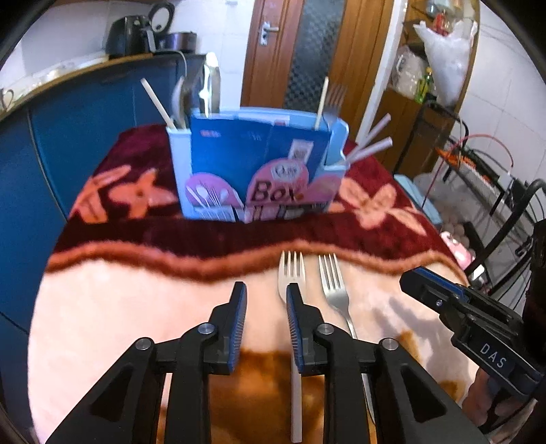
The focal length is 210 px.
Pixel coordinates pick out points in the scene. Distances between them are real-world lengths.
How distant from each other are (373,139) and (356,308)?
1286 mm

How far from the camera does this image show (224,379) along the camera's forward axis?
12.3 cm

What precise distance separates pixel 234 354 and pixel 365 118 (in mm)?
1608

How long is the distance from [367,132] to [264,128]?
148.7 cm

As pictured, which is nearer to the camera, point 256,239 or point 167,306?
point 167,306

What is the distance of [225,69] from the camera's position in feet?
3.583

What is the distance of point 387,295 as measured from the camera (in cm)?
18.9

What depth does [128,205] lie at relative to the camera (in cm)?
23.8

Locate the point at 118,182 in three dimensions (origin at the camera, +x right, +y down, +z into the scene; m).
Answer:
(-0.220, -0.075, 0.247)

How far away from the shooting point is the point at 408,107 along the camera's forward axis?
72.2 cm

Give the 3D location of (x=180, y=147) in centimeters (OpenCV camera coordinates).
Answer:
(-7.6, -7.5, 16.0)

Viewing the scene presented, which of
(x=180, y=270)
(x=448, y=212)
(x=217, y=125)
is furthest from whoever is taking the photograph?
(x=448, y=212)

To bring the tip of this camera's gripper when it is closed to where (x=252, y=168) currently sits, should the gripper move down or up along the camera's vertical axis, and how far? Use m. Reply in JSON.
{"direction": "up", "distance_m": 0.092}

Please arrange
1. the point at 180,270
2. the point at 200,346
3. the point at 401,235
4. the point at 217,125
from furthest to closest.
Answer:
the point at 401,235 > the point at 180,270 > the point at 217,125 > the point at 200,346

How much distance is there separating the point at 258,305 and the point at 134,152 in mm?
343

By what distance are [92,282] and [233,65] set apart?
1.499 m

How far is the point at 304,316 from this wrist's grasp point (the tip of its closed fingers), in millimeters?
45

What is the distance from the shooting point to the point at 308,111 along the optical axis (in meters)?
1.272

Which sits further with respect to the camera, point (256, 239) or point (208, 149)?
point (256, 239)

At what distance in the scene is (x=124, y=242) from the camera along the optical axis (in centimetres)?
18.5

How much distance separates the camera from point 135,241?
188mm

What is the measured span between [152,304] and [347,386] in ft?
0.526

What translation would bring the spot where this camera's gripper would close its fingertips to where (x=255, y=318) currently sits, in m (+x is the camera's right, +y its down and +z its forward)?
(-0.010, 0.034, 0.030)

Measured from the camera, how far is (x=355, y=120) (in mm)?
1255

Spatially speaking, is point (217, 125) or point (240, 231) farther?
point (240, 231)

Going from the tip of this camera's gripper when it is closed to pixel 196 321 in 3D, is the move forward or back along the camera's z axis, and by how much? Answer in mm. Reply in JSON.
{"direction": "forward", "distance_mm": 20}

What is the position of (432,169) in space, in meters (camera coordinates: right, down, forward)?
(0.621, -0.241, 0.591)
